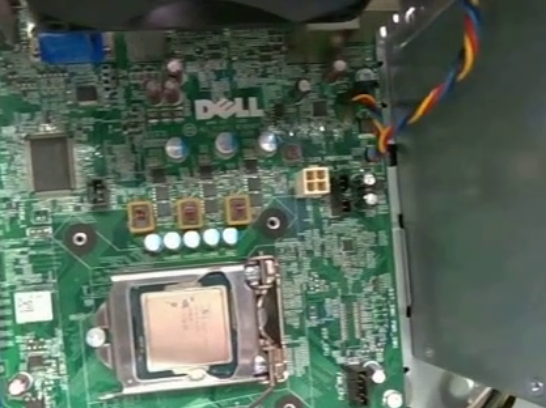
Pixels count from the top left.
Q: Someone wants to drag the small square cpu to the green motherboard near <73, 118>. Do they drag it right or left in the picture?
A: Left.
Q: Picture-wise, is the square metal-framed socket up or down from the green motherboard near <73, 118>?
A: Down.
Q: Considering only width, is the small square cpu too wide to pass between fingers opened to 1.7 centimeters?
A: Yes.
Q: which way would the square metal-framed socket have to go, left or right, to be in the middle of the frame horizontally?
A: Right.
